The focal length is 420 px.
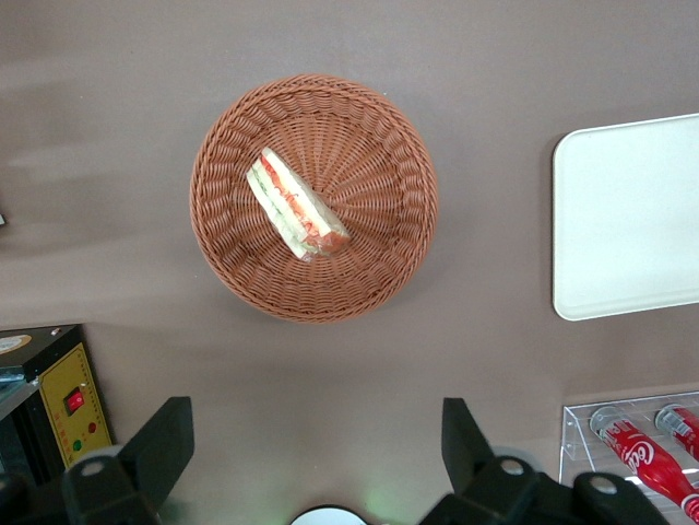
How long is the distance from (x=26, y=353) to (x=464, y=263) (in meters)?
0.56

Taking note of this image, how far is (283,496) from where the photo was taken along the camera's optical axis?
0.69 meters

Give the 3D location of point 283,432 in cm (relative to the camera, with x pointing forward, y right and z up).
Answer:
(65.5, -10.7, -25.4)

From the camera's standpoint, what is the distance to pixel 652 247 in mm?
593

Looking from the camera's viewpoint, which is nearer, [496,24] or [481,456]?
[481,456]

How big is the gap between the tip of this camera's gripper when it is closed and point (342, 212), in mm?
402

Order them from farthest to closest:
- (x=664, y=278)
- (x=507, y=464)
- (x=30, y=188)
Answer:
(x=664, y=278)
(x=30, y=188)
(x=507, y=464)

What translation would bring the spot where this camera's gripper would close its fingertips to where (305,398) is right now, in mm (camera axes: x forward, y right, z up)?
(476, -59, -144)

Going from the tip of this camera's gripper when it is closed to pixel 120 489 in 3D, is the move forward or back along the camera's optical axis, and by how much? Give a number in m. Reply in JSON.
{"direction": "back", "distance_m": 0.067}

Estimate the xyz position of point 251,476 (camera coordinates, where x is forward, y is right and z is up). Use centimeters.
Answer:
(67.5, -16.1, -33.3)

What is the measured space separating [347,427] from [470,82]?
0.52 m

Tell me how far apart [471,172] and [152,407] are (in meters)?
0.57

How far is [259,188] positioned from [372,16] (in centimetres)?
24.3

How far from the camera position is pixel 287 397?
0.64 meters

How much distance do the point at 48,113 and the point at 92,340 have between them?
11.95 inches

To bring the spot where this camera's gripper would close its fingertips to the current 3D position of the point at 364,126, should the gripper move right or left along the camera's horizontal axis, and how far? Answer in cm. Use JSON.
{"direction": "right", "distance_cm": 2.6}

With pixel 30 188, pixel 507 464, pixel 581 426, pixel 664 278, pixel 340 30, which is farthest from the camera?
pixel 581 426

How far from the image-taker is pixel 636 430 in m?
0.60

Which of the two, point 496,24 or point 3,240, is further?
point 3,240

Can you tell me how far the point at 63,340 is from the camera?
0.55 metres

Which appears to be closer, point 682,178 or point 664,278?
point 682,178

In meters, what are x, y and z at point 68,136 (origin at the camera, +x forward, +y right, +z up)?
(0.519, -0.351, 0.163)

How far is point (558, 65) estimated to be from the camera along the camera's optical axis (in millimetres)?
521

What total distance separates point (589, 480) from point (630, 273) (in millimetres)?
613

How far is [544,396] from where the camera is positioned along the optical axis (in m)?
0.66

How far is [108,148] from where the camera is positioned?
52.5 centimetres

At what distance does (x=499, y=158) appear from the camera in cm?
55.0
